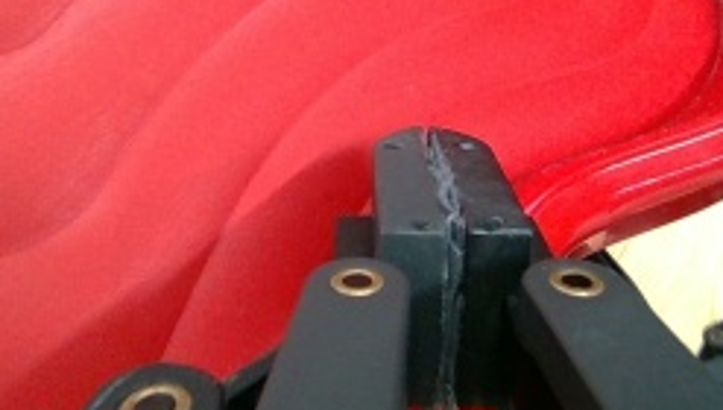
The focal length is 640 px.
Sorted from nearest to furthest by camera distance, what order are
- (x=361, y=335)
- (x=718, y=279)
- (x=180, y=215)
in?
(x=361, y=335) → (x=180, y=215) → (x=718, y=279)

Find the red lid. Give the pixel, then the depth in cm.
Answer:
(182, 42), 13.8 cm

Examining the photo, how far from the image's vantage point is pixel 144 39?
0.14m

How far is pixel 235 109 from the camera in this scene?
0.13 metres

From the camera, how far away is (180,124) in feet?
0.41

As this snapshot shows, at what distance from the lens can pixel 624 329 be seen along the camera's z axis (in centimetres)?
6.5

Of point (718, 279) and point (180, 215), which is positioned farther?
point (718, 279)

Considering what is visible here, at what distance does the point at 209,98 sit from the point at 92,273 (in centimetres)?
4.1

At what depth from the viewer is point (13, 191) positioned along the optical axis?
12.0 centimetres

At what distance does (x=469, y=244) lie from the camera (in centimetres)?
8.0

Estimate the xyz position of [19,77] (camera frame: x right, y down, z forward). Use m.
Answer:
(-0.069, -0.026, 0.127)

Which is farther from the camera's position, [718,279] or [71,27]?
[718,279]

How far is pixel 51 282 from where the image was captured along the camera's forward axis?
0.11m

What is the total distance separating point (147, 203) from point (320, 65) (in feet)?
0.15

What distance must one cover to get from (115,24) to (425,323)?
0.318 ft

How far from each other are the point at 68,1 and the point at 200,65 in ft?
0.10

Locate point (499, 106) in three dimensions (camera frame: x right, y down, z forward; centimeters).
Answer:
(3.2, -2.3, 14.8)

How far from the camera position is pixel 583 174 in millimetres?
119
